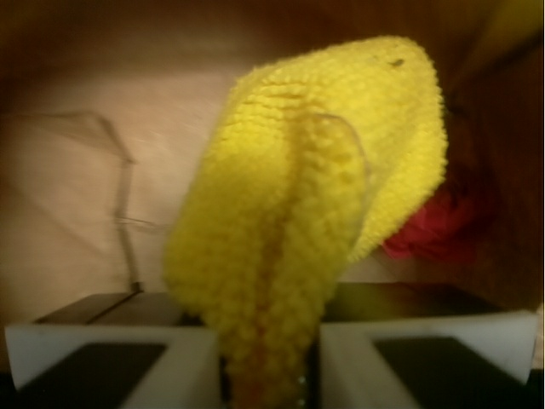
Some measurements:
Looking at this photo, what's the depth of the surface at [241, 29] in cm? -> approx. 11.7 centimetres
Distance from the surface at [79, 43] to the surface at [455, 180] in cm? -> approx. 16.8 centimetres
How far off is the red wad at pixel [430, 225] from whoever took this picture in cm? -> approx. 11.7 centimetres
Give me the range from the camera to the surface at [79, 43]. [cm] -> approx. 10.8 centimetres
